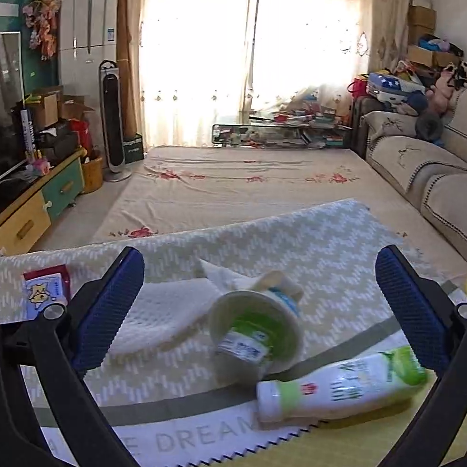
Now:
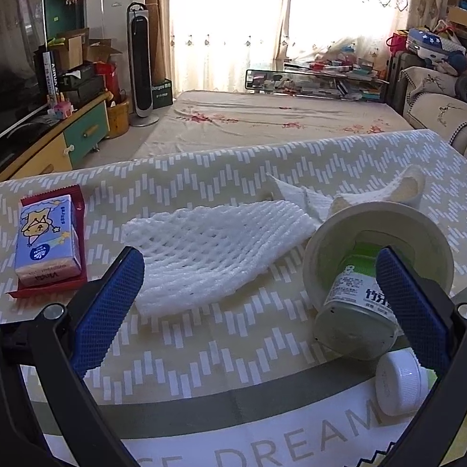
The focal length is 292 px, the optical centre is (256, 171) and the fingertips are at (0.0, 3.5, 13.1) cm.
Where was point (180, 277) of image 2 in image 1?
[135, 330]
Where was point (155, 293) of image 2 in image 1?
[120, 340]
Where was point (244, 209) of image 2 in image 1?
[178, 285]
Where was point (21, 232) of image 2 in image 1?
[27, 299]
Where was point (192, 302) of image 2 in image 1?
[143, 346]
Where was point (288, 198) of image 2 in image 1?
[209, 276]
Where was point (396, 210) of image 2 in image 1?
[257, 296]
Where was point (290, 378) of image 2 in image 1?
[202, 395]
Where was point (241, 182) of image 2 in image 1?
[180, 262]
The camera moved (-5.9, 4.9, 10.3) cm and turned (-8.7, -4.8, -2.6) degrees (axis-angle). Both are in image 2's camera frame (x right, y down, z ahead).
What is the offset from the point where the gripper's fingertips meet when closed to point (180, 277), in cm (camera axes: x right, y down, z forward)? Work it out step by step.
Match in image 1: (135, 330)
Lens distortion: too large to triangulate
Estimated depth ~ 17.1 cm
Right of the camera ~ -4.8 cm
Down from the camera ~ 6.7 cm
From the fingertips = (right, down, depth) - fingertips = (-4.8, 6.7, 17.1) - (0.0, 3.5, 13.1) = (-4.8, 3.2, 4.0) cm
Between the fingers? no
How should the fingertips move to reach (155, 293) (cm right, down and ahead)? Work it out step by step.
Match in image 1: (120, 340)
Lens distortion: too large to triangulate
Estimated depth ~ 15.6 cm
Right of the camera ~ -6.0 cm
Down from the camera ~ 7.3 cm
From the fingertips = (right, down, depth) - fingertips = (-6.0, 7.3, 15.6) - (0.0, 3.5, 13.1) = (-6.0, 3.8, 2.5) cm
Between the fingers? no
